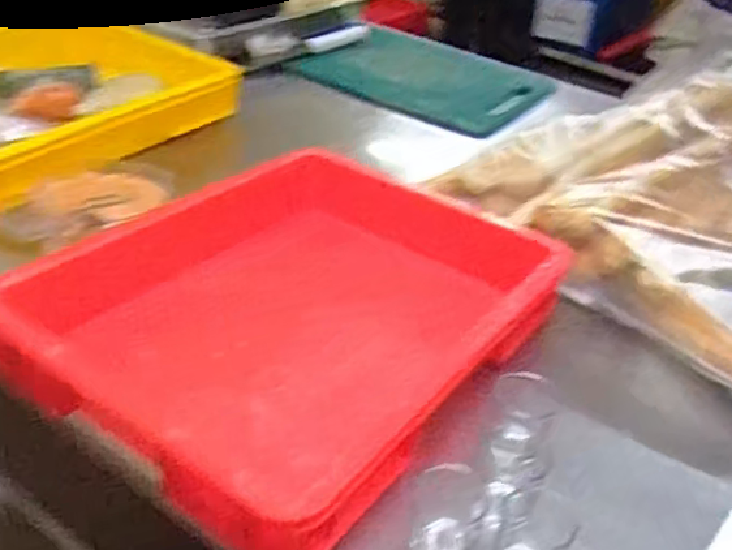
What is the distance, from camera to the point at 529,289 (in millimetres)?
682

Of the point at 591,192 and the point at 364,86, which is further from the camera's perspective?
the point at 364,86

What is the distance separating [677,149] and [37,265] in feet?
2.406

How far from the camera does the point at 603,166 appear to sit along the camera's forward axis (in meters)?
0.904

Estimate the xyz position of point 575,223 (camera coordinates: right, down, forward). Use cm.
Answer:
(22.6, -5.6, 80.7)

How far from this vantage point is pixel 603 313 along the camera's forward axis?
0.800 meters

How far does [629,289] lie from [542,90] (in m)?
0.657

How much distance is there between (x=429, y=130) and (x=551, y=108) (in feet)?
0.699

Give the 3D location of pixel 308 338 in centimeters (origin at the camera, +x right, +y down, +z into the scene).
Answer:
(-5.6, 6.1, 72.6)

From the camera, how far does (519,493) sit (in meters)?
0.546

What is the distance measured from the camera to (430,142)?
49.38 inches

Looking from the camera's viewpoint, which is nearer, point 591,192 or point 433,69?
point 591,192

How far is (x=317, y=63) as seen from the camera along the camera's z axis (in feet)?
4.619

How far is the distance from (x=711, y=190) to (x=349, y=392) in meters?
0.524

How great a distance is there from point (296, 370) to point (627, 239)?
37.1 centimetres

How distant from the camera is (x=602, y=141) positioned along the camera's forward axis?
3.030 feet

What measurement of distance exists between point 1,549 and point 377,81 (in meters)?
1.018

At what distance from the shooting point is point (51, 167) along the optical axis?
89.1cm

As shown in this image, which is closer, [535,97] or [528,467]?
[528,467]

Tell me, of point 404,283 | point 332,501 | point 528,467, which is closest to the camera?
point 332,501

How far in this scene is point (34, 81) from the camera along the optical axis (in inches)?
41.00

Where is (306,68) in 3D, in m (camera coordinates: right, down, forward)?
(-0.110, -0.383, 1.389)

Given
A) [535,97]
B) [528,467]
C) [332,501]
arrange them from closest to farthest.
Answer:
[332,501], [528,467], [535,97]
